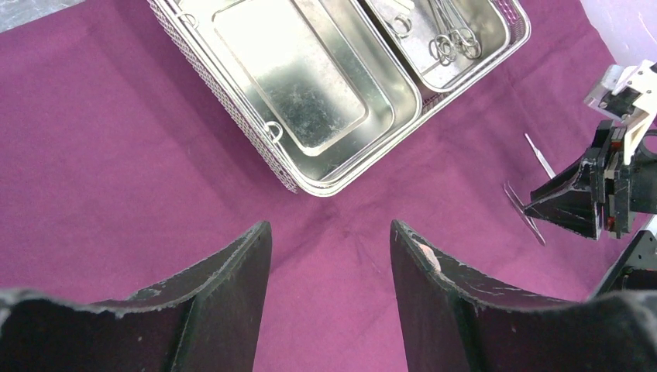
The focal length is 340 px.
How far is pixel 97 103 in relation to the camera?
0.29 m

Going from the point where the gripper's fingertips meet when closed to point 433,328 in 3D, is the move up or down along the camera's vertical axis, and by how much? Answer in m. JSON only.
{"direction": "down", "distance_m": 0.017}

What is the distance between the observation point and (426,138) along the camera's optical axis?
1.310 ft

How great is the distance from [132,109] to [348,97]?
21.1 cm

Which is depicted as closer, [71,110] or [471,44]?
[71,110]

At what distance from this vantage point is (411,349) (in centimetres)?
10.6

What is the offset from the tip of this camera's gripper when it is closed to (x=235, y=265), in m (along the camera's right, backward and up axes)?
(-0.026, 0.055, -0.004)

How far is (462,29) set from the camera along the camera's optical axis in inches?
16.97

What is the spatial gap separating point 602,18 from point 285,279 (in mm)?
650

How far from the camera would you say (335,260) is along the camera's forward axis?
0.34m

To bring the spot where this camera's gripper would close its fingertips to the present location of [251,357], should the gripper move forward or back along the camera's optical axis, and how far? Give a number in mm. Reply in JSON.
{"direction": "back", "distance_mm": 39}

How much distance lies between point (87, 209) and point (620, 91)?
45.0 centimetres

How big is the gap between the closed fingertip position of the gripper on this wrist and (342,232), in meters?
0.20

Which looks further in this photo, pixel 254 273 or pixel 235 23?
pixel 235 23

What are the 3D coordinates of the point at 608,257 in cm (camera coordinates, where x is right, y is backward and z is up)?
(39.1, -47.1, -10.1)

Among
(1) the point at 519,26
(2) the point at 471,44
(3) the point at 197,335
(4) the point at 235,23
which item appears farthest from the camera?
(2) the point at 471,44

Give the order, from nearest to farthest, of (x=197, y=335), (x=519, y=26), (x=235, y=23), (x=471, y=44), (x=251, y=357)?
(x=197, y=335) < (x=251, y=357) < (x=235, y=23) < (x=519, y=26) < (x=471, y=44)

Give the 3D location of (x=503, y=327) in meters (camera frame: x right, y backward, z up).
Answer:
(0.026, -0.050, -0.021)

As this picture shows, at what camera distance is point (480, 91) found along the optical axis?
437 millimetres

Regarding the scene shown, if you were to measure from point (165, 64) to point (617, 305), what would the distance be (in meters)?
0.36

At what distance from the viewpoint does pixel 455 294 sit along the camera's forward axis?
2.84 inches

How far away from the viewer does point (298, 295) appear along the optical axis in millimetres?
325

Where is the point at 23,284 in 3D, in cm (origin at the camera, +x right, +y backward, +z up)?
(-24.2, -25.8, -7.6)

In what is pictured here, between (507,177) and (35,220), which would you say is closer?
(35,220)

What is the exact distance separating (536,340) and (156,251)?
30.7 centimetres

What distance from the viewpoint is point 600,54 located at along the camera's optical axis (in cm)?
52.9

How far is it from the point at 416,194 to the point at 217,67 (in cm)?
24.4
